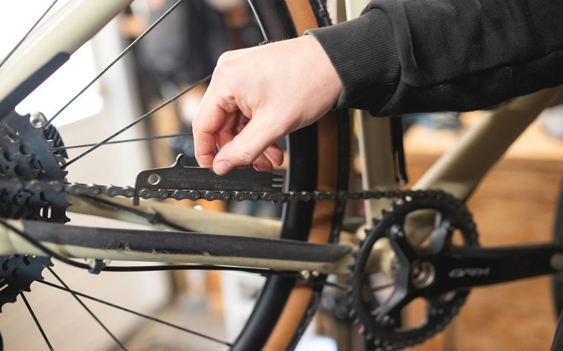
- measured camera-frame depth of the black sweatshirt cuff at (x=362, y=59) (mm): 664
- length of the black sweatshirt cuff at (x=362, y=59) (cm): 8
